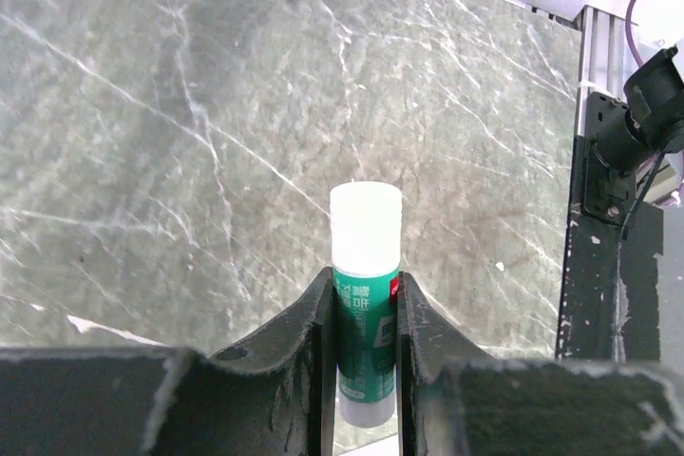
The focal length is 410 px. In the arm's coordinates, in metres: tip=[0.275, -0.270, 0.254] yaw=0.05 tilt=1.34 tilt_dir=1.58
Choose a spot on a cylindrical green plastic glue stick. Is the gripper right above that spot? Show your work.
Cylindrical green plastic glue stick: at (365, 201)
Going straight down, the gripper lands at: (371, 278)
Error right in the image ≈ -0.010 m
Error up in the image ≈ 0.004 m
Image right, in the arm's axes = (cos(yaw), sin(yaw)) = (cos(0.05), sin(0.05)) = (0.999, 0.050)
Image up, in the arm's axes = (-sin(yaw), cos(yaw)) = (-0.050, 0.999)
Move = error right × image right + error up × image up = -0.010 × (0.999, 0.050) + 0.004 × (-0.050, 0.999) = (-0.010, 0.003) m
New position = tip + move = (0.275, -0.270) + (-0.010, 0.003) = (0.265, -0.267) m
Length of the move = √((-0.010)² + 0.003²) = 0.010 m
Lined up (within 0.02 m)? 0.010 < 0.02, so yes
